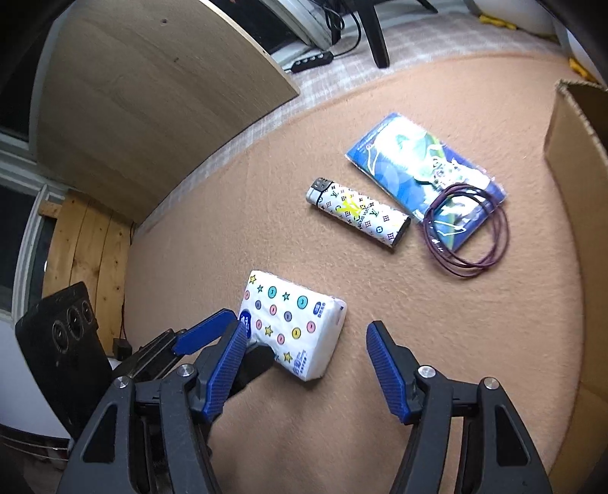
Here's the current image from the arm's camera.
1. I'd like the distance from the camera to the pack @ (295, 323). I need it in millimetres. A rough figure will do.
roughly 139 millimetres
2. Which is closer to the camera if you compare pixel (197, 160) and pixel (344, 104)?
pixel (344, 104)
3. Range to pixel (405, 89) (millimetres)? A rough figure will do.
roughly 156 millimetres
